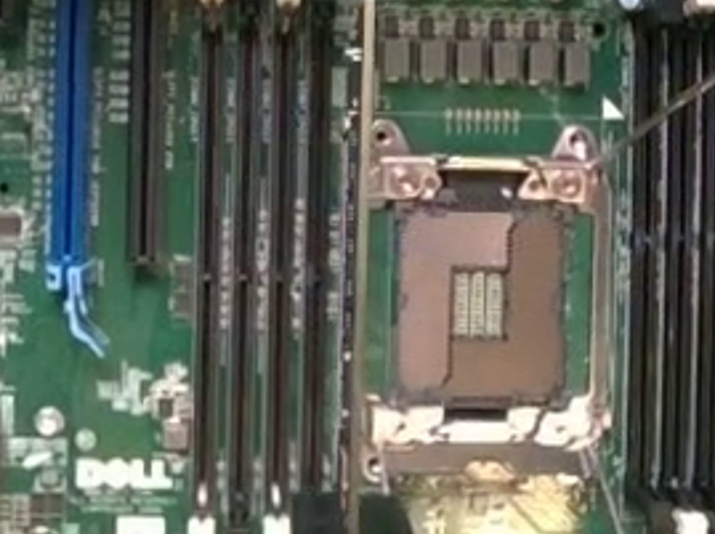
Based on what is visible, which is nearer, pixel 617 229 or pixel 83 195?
pixel 83 195

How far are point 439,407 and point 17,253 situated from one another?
0.128m

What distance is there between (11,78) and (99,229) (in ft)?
0.163

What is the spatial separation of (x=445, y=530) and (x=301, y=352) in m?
0.067

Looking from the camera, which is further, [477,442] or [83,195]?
[477,442]

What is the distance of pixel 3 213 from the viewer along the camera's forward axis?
28.9 centimetres

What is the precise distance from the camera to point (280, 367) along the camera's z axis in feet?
0.980

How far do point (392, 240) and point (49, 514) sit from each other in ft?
0.409

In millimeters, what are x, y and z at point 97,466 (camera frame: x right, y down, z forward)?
(-74, 56, 301)

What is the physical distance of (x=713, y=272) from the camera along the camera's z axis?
1.030 ft

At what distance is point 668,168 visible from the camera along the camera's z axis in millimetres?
312

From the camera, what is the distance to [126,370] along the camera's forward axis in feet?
0.981

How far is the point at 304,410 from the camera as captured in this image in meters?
0.304

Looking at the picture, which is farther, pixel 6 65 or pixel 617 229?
pixel 617 229

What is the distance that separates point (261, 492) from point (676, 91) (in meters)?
0.165

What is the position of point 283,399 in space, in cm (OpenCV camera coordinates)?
(-2.1, 3.7, 30.1)

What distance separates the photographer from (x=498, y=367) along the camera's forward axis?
311 millimetres

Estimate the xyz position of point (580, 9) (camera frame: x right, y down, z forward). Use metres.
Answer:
(0.065, -0.075, 0.304)

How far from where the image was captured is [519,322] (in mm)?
310

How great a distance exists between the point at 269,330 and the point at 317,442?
0.035m

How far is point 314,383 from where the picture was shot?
0.996 ft
